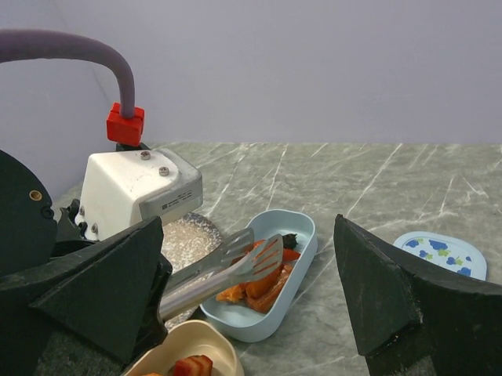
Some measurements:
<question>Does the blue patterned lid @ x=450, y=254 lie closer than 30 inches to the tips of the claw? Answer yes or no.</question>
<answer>yes</answer>
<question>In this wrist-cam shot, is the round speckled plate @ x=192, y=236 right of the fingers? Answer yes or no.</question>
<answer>no</answer>
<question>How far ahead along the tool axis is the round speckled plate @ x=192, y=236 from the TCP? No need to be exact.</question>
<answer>~19 centimeters</answer>
